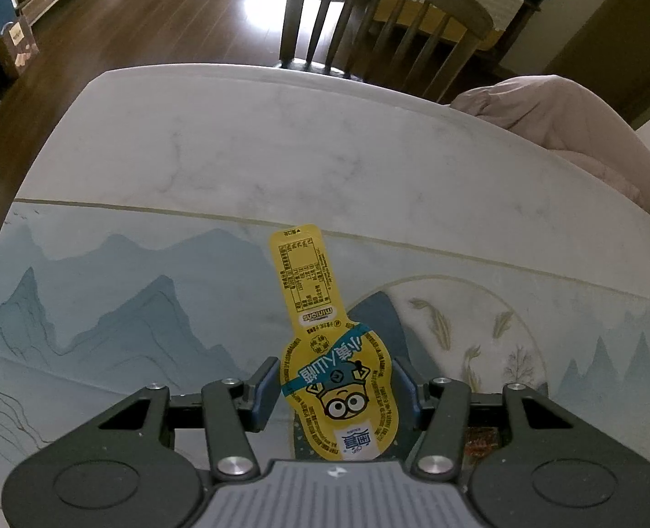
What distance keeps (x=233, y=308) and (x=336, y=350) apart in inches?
4.06

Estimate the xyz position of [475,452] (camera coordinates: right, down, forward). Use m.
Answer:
(0.116, 0.145, 0.216)

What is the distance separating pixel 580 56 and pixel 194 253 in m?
2.090

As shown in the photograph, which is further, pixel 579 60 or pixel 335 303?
pixel 579 60

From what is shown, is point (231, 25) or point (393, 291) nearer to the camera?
point (393, 291)

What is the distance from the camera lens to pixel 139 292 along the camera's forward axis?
0.213 meters

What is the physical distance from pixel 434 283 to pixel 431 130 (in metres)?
0.155

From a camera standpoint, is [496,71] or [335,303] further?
[496,71]

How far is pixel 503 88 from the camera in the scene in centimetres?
51.3

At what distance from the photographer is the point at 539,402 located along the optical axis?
0.244 ft

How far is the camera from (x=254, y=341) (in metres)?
0.219

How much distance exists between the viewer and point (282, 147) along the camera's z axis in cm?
26.7

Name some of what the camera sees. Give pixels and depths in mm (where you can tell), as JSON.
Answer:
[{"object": "table mat", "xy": [111, 307], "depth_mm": 206}, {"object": "wooden chair", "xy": [376, 28]}, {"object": "pink cushion", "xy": [590, 116], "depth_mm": 433}, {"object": "white marble table", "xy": [294, 138], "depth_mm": 272}]

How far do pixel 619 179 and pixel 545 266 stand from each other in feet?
1.311

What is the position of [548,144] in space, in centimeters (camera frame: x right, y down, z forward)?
(40.8, -22.7, 50.3)

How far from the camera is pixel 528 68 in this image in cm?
142.8

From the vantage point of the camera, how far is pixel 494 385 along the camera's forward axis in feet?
0.788

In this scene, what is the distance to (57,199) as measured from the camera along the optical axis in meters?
0.219
